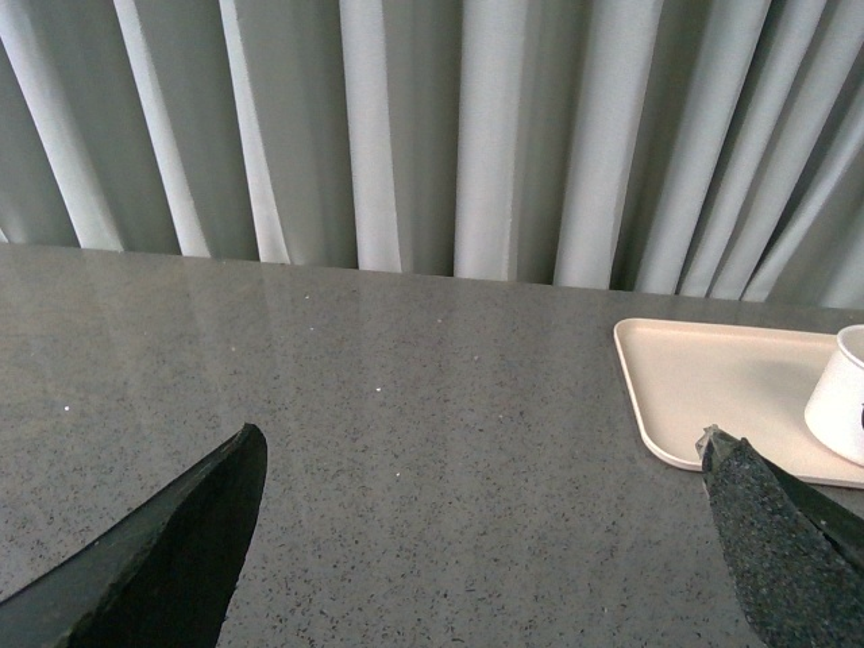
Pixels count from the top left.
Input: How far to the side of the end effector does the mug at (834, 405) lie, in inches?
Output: 11.8 in to the right or so.
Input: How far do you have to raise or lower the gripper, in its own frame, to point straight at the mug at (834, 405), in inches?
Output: Move 7.2 in down.
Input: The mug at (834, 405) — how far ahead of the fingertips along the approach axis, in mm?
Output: 246 mm more.
